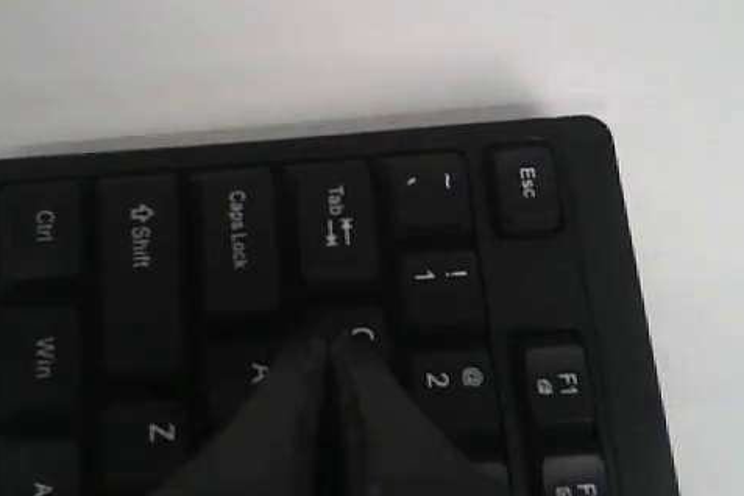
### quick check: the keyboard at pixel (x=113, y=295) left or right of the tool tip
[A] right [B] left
[B]

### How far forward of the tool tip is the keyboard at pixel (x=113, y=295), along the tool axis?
30 mm

